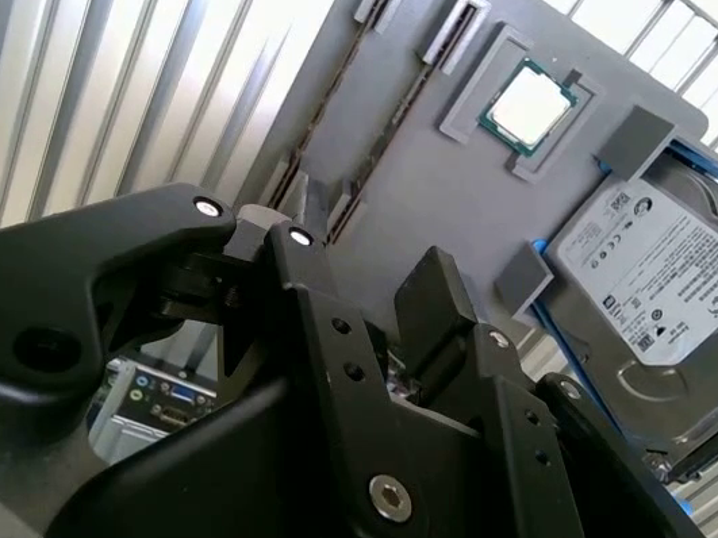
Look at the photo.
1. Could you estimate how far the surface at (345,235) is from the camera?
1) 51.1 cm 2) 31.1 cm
2)
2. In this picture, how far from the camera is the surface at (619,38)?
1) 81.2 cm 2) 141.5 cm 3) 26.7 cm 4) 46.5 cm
3)
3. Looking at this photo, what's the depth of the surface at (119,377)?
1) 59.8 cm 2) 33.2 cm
2)
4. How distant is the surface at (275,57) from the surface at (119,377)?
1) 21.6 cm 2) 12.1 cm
1)
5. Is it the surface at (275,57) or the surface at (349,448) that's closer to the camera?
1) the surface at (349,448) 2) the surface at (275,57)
1)
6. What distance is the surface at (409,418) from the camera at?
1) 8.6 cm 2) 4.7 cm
1)
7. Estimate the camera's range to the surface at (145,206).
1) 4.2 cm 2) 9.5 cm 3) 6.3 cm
2)
